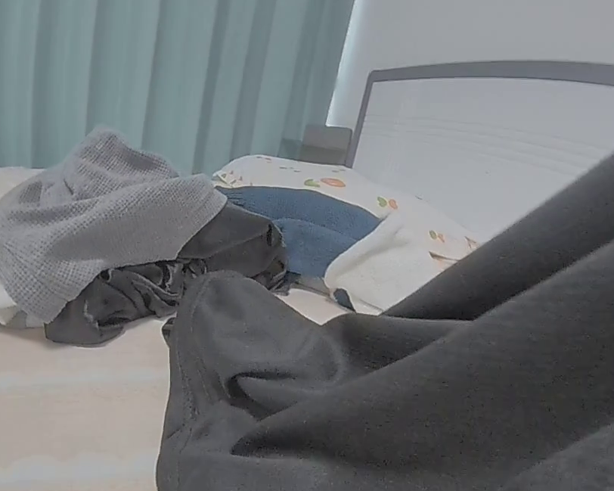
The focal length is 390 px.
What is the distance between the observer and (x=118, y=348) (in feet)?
0.81

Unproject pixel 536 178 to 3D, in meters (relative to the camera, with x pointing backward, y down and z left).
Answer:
(-0.721, -0.143, -0.433)

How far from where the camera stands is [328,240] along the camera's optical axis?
1.363 feet

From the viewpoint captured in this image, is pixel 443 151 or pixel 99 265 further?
pixel 443 151

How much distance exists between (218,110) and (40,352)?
55.93 inches

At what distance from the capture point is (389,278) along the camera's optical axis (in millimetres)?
381

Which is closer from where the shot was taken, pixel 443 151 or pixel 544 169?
pixel 544 169

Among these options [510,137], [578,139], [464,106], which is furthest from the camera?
[464,106]

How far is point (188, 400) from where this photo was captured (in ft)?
0.57

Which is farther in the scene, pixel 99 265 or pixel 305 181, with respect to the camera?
pixel 305 181

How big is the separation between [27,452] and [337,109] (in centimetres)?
160.3

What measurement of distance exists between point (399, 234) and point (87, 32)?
54.35 inches

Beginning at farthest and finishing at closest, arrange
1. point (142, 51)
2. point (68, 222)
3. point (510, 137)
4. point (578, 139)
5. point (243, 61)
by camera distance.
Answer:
point (243, 61)
point (142, 51)
point (510, 137)
point (578, 139)
point (68, 222)

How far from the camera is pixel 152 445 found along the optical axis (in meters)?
0.17

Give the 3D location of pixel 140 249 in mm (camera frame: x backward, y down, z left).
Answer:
(-289, -1, 127)

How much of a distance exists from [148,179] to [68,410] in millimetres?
199

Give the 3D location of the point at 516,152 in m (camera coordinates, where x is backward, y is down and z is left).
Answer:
(-0.771, -0.200, -0.416)

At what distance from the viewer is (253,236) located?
38.1cm

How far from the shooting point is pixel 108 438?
0.538ft

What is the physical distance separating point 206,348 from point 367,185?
2.162 ft

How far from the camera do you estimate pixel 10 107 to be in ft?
3.81

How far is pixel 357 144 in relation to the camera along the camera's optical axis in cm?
133.7

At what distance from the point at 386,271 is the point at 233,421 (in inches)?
10.31
